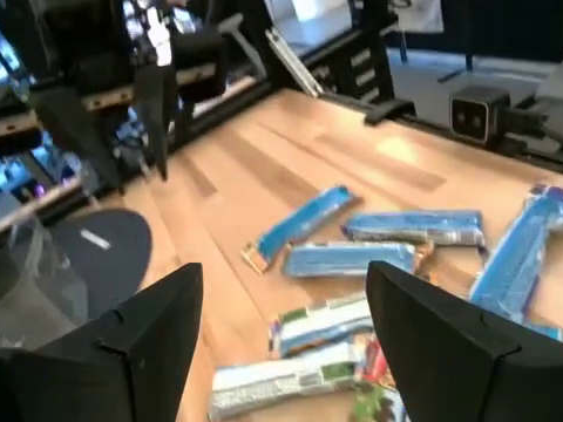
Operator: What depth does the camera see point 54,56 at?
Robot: Roughly 24.6 cm.
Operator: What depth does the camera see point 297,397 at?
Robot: Roughly 26.1 cm.
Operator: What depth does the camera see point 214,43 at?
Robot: Roughly 28.2 cm.
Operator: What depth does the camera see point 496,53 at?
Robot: Roughly 221.5 cm.
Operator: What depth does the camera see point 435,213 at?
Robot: Roughly 32.7 cm.
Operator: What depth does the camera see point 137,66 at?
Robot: Roughly 26.5 cm.
